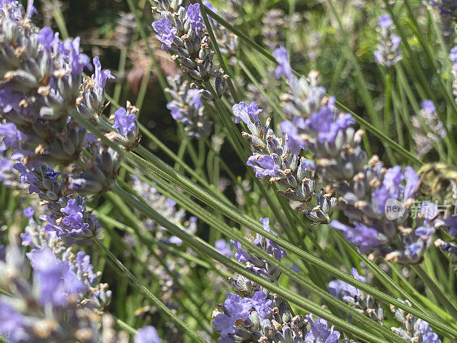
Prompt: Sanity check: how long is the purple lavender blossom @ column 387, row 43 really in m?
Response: 0.037

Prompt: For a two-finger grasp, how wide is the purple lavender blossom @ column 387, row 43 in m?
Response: 0.017

